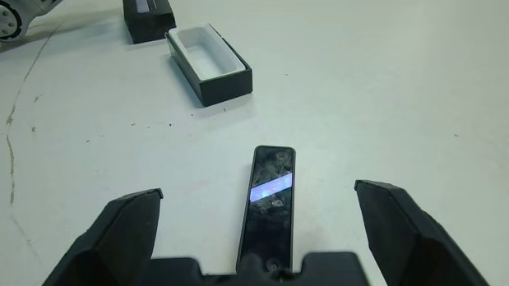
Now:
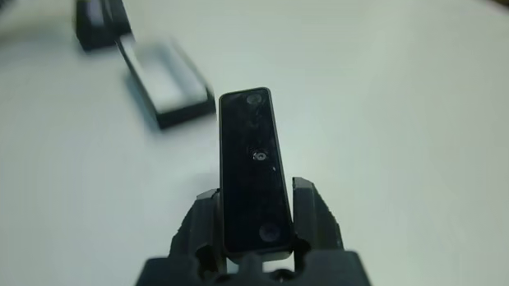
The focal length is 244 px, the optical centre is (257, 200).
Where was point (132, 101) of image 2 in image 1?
[177, 80]
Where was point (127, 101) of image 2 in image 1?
[172, 80]
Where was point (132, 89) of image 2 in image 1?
[176, 70]
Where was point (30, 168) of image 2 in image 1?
[90, 135]
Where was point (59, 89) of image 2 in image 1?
[112, 72]
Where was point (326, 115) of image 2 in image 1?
[359, 87]
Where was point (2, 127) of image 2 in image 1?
[64, 103]
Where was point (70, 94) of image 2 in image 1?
[122, 75]
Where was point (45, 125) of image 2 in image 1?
[102, 101]
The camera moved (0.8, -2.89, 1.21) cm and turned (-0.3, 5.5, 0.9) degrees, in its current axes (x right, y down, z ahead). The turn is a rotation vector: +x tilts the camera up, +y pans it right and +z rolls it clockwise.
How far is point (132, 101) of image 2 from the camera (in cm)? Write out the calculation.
In image 1: (177, 80)
Lens distortion: small
Without the rotation = (177, 80) rotated by (0.3, -5.5, -0.9) degrees = (148, 75)
Shift in y = 75 - 101 = -26 px
Pixels from centre = 75 - 200 = -125 px
Depth = (focal length · move down - pixels from centre · move ahead) / shift = (244 · (-2.89) - (-125) · 1.21) / (-26) = (-705.16 - (-151.25)) / (-26) = -553.91 / (-26) = 21.3 cm
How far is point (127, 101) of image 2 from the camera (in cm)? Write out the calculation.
In image 1: (172, 80)
Lens distortion: small
Without the rotation = (172, 80) rotated by (0.3, -5.5, -0.9) degrees = (142, 75)
Shift in y = 75 - 101 = -26 px
Pixels from centre = 75 - 200 = -125 px
Depth = (focal length · move down - pixels from centre · move ahead) / shift = (244 · (-2.89) - (-125) · 1.21) / (-26) = (-705.16 - (-151.25)) / (-26) = -553.91 / (-26) = 21.3 cm
